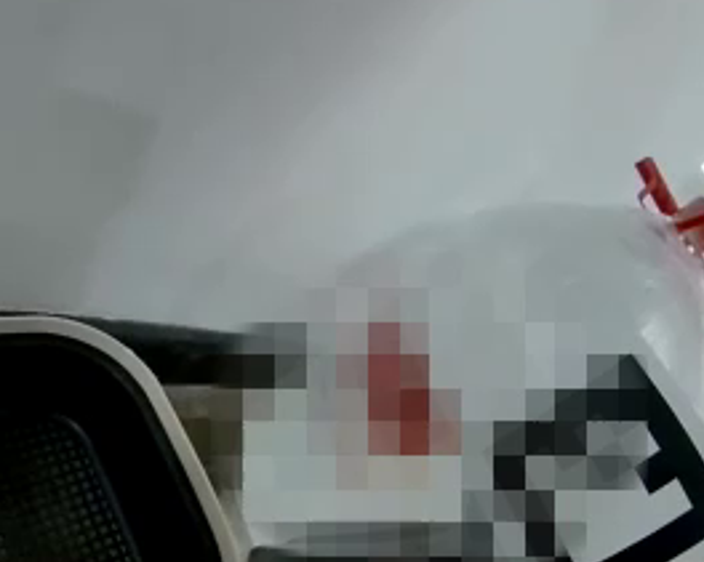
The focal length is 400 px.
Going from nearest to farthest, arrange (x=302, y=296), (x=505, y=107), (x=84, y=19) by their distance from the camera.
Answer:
(x=84, y=19) < (x=505, y=107) < (x=302, y=296)

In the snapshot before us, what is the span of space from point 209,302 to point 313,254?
10.4 centimetres

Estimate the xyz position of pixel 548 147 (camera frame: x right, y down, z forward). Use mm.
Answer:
(202, -139, 430)

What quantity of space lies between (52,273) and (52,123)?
0.368ft

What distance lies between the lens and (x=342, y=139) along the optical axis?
291mm

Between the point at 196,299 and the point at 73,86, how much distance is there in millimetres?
210

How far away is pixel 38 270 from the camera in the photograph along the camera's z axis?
219mm

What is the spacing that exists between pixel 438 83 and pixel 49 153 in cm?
25.5

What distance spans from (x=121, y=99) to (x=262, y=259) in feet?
0.603

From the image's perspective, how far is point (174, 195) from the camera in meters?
0.248

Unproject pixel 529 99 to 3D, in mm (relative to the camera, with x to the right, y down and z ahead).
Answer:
(156, -156, 358)

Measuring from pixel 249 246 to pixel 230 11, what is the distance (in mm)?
176

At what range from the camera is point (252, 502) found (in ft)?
1.109

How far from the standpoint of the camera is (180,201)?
253 mm

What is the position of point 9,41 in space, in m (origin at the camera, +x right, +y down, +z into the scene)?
(-0.135, -0.118, 0.130)

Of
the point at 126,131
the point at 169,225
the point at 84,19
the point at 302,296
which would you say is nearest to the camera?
the point at 84,19

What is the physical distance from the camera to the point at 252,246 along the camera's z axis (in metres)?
0.325

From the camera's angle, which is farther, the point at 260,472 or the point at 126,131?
the point at 260,472

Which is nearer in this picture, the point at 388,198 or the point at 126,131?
the point at 126,131

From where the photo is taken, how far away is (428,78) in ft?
0.944

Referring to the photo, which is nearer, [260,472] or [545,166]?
[260,472]

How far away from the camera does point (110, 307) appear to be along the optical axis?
28.4cm

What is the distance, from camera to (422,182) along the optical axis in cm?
37.5
